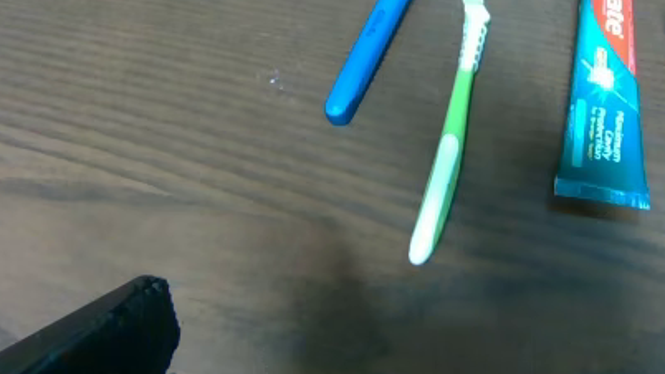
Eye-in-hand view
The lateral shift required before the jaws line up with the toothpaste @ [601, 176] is 68 mm to the right.
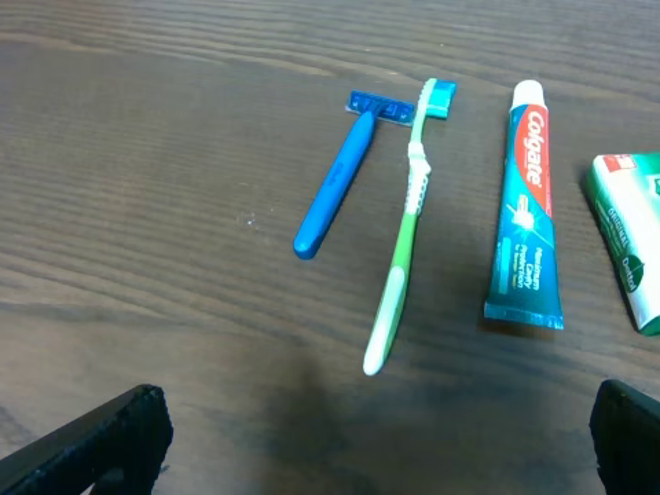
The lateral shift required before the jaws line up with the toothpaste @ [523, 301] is 68 mm to the right.
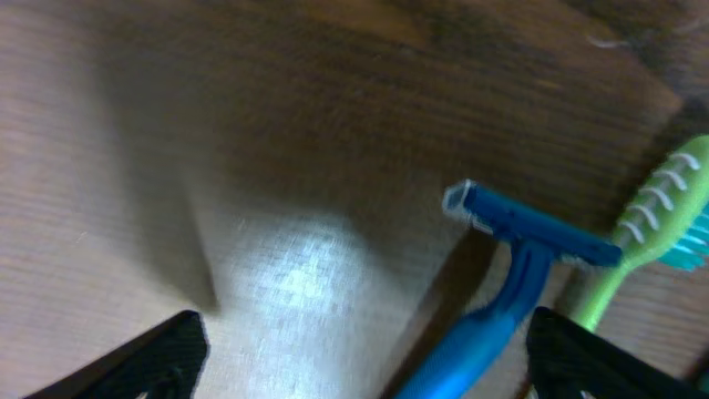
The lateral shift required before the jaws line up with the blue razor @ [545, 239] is 44 mm to the right.
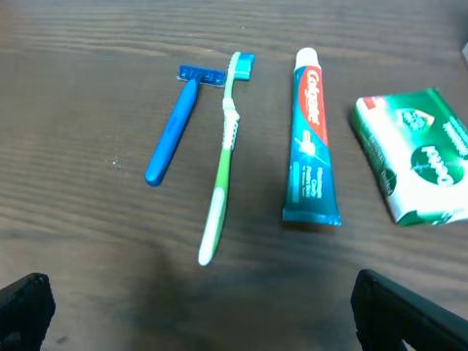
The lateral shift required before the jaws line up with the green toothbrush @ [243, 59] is 42 mm to the right.
